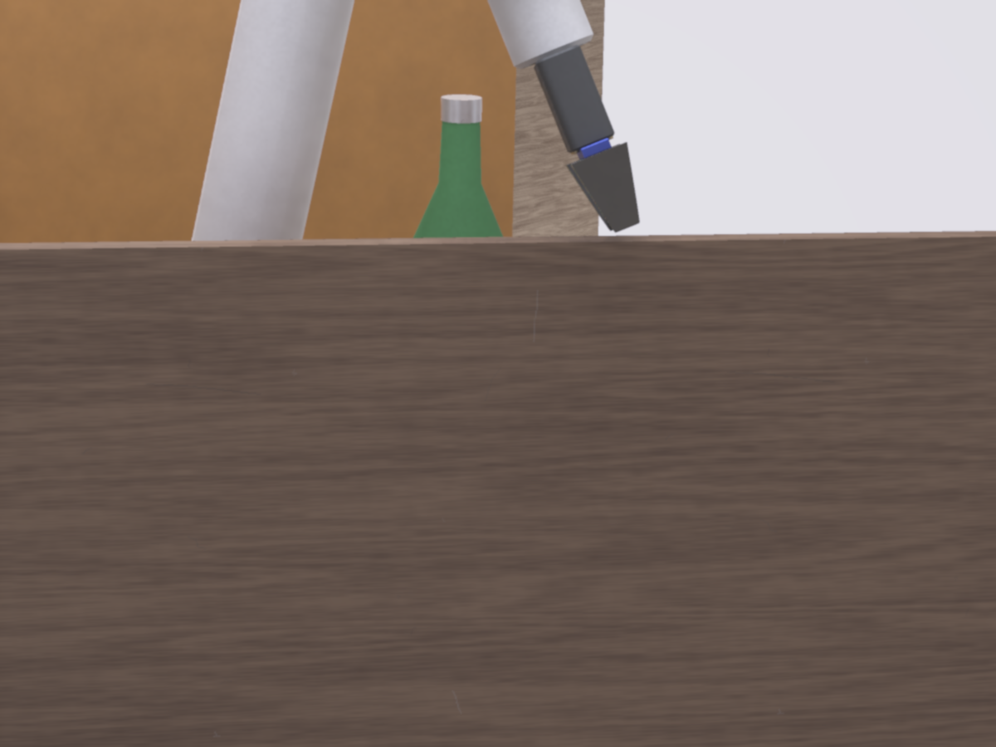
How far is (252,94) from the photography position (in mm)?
2122

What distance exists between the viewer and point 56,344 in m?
1.972

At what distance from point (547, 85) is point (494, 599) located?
32.0 centimetres

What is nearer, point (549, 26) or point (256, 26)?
point (549, 26)

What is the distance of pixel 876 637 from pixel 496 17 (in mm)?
459

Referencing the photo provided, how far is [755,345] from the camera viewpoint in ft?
6.736

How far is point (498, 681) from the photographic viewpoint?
6.788 ft

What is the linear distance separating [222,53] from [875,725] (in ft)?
6.508

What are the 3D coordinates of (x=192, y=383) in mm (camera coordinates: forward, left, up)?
(1992, 180, -6)

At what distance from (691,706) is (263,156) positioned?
1.437ft

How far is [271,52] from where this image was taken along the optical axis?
210.9 cm

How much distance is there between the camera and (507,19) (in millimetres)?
1986

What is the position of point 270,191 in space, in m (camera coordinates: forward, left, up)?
(2.142, 0.144, 0.116)

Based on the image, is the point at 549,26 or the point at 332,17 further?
the point at 332,17

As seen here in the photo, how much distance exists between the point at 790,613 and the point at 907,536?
8.7 cm

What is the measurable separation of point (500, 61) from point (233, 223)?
1.874 m

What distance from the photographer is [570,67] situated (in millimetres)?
1965

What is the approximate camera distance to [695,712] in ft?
6.883

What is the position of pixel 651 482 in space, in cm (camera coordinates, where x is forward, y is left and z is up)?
(206.0, -9.3, -6.7)

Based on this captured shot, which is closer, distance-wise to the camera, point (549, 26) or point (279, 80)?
point (549, 26)

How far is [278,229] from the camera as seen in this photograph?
215.6 centimetres
